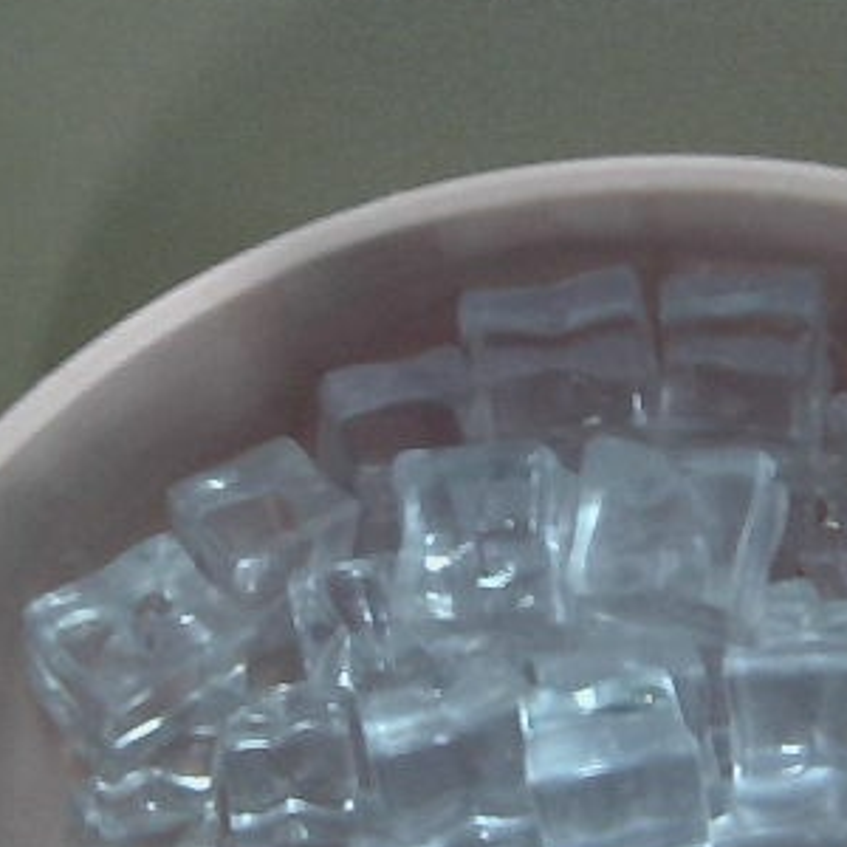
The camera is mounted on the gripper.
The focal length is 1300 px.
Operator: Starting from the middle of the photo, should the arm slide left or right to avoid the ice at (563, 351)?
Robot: left
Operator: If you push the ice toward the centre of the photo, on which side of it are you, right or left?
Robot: right
